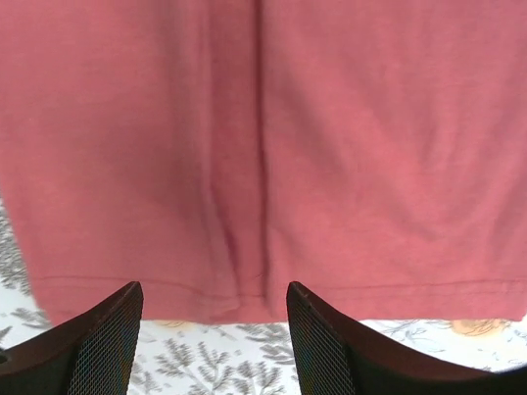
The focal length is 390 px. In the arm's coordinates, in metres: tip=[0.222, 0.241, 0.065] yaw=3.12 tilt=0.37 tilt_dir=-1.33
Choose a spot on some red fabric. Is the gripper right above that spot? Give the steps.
Red fabric: pixel (215, 152)
Going straight down, the gripper lands at: (225, 227)
Offset right in the picture ≈ -0.004 m
Offset up in the picture ≈ 0.039 m
Picture right, in the arm's axes = (cos(yaw), sin(yaw)) = (cos(3.12), sin(3.12)) = (-1.000, 0.022)
Picture up, in the arm's axes = (-sin(yaw), cos(yaw)) = (-0.022, -1.000)
Move = offset right × picture right + offset up × picture up = -0.004 × (-1.000, 0.022) + 0.039 × (-0.022, -1.000) = (0.003, -0.039) m
Target = tip + move = (0.222, 0.241) + (0.003, -0.039) = (0.225, 0.202) m
Length of the move = √(0.003² + (-0.039)²) = 0.039 m
Lined up (within 0.02 m)? 0.039 ≥ 0.02, so no
